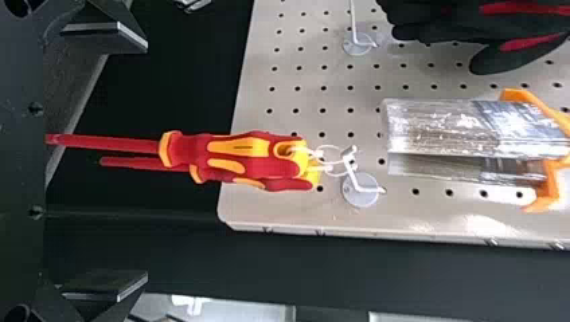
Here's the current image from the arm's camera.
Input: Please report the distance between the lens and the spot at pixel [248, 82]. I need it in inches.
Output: 13.3 inches.
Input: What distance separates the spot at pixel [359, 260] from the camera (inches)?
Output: Its depth is about 10.8 inches.
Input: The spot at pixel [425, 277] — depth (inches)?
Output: The depth is 10.3 inches.
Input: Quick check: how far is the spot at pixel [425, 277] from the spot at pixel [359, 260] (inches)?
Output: The distance is about 2.3 inches.
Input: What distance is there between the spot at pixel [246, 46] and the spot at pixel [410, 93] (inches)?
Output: I'd say 8.0 inches.
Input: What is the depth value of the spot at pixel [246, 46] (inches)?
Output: The camera is 14.2 inches from the spot at pixel [246, 46].
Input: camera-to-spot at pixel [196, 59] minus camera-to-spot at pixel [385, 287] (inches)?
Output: Around 5.1 inches deeper.
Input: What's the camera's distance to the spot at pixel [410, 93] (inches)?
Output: Its depth is about 12.0 inches.
